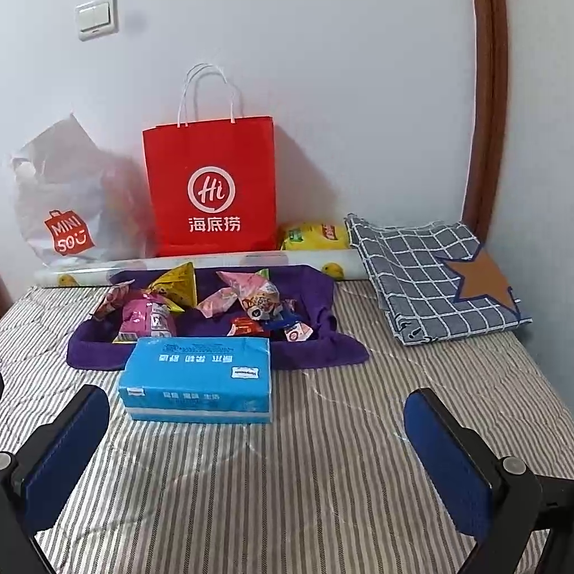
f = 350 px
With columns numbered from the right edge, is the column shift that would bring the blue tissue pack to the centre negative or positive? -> negative
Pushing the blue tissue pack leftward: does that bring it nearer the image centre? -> no
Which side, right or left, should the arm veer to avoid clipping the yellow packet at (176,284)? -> right
